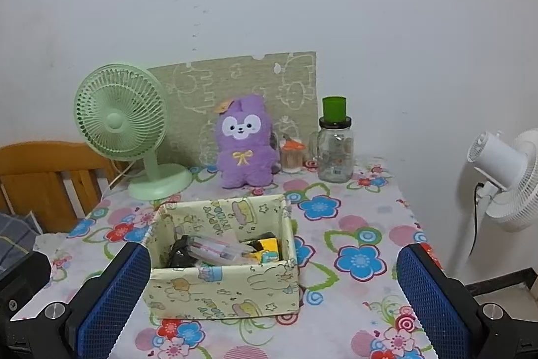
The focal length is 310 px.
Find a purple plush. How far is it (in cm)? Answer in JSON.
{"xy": [246, 156], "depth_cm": 68.0}
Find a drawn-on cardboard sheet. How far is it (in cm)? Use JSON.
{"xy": [284, 78], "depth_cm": 74.0}
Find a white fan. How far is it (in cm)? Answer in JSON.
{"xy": [523, 172], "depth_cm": 57.5}
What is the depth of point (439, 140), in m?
0.775
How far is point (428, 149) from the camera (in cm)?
78.8
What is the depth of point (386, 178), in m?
0.674
